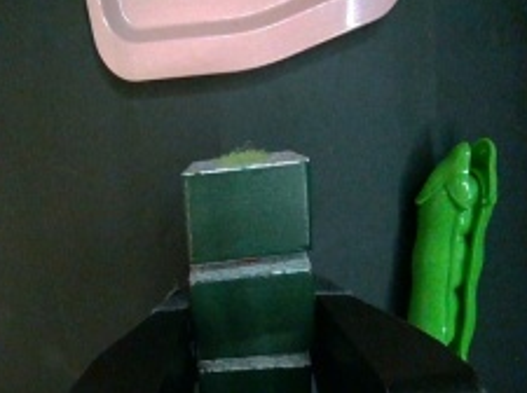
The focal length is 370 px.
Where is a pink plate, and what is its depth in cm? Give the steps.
Pixel: (235, 8)
Endpoints: (90, 15), (382, 15)
Size in pixels = 382 - 90 = 292 px
Physical size ~ 13.9 cm
Distance from the camera = focal length * physical size / size in pixels = 370 * 13.9 / 292 = 17.6 cm
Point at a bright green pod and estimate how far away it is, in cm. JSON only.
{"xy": [453, 242], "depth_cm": 17.7}
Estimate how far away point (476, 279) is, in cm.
18.5
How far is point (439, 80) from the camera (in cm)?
18.8
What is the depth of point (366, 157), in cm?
19.4
